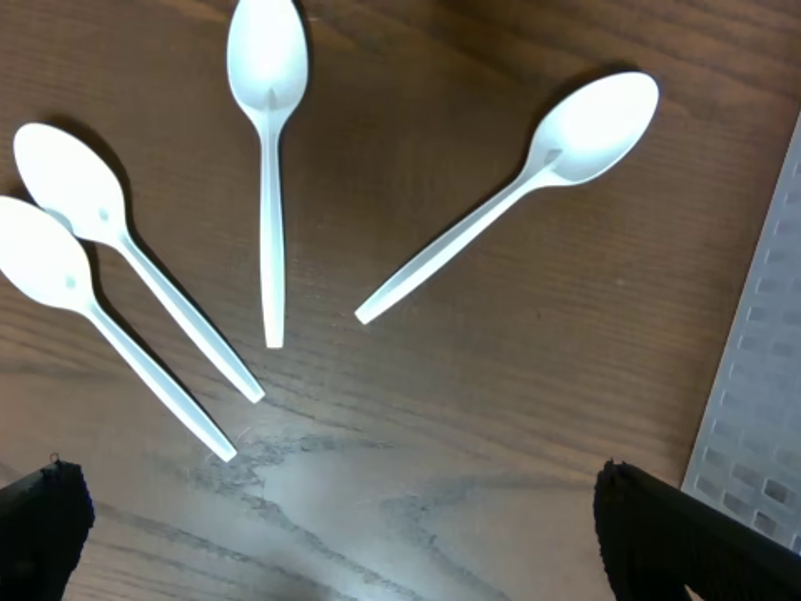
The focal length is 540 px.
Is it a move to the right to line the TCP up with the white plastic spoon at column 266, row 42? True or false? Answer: false
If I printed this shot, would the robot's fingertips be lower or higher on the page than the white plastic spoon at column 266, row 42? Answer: lower
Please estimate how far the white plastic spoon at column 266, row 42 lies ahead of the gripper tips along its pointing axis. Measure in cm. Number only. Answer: 20.4
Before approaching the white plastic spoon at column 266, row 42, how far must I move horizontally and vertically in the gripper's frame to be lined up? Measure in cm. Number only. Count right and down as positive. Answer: [-3.1, -7.0]
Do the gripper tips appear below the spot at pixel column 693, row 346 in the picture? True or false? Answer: true
